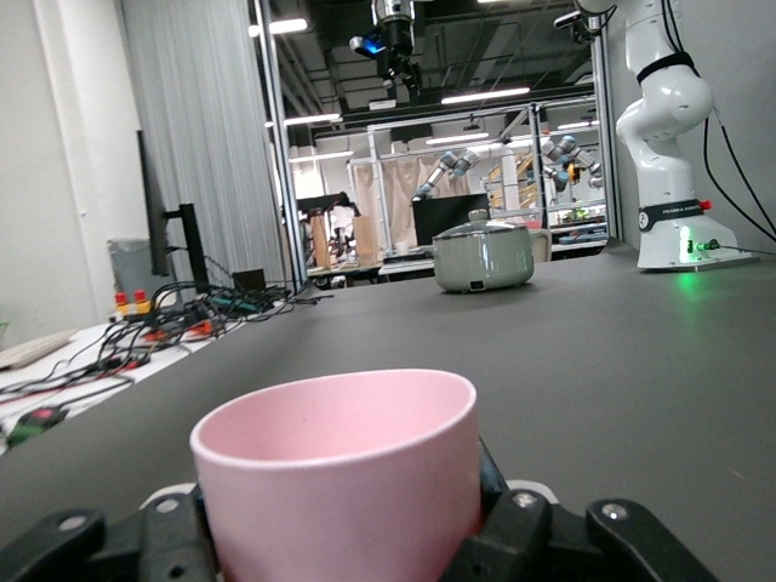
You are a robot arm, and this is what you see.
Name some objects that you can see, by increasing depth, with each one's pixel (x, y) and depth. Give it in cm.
- white keyboard: [20, 355]; 99.6 cm
- gray pot with lid: [481, 254]; 108.0 cm
- black computer monitor: [158, 216]; 111.5 cm
- gray curtain: [197, 80]; 281.9 cm

